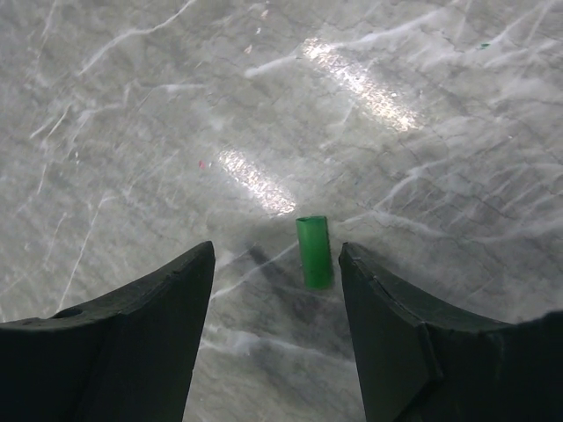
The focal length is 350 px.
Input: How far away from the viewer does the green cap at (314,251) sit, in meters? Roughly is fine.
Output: 0.15
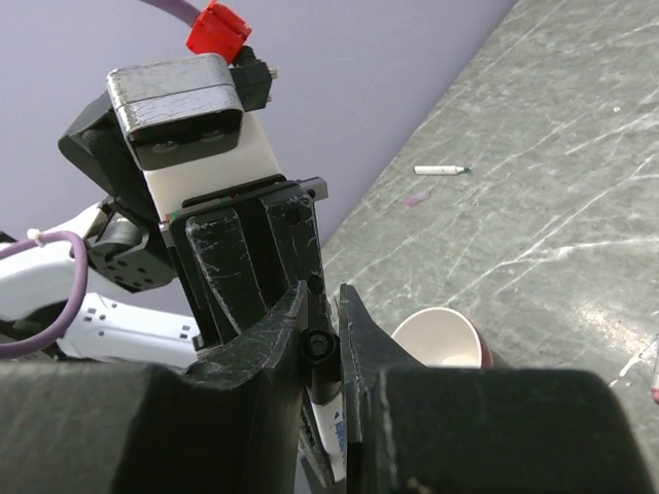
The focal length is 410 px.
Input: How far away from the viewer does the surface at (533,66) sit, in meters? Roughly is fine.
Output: 0.58
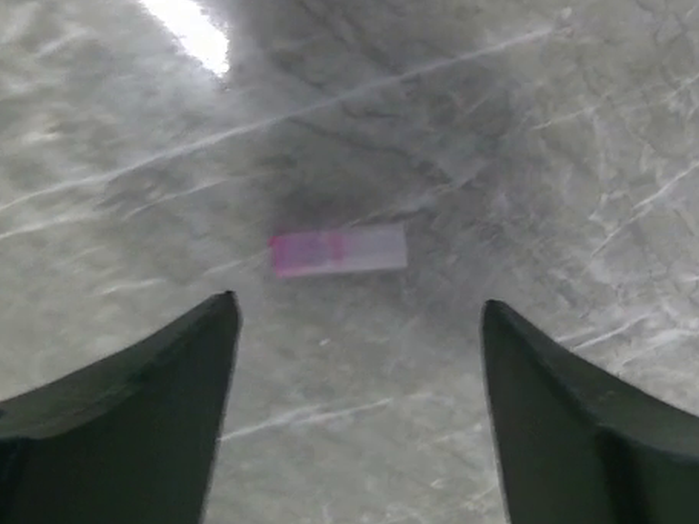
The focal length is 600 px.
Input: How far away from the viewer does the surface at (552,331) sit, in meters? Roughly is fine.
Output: 0.19
